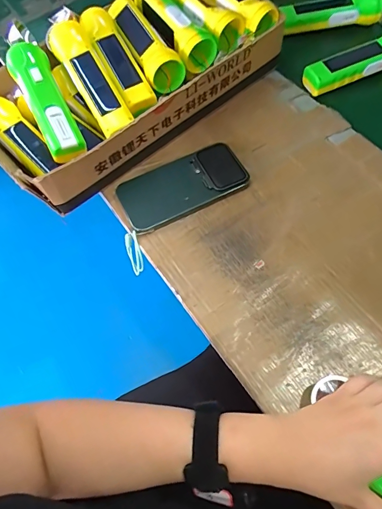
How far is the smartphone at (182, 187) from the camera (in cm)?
47.9
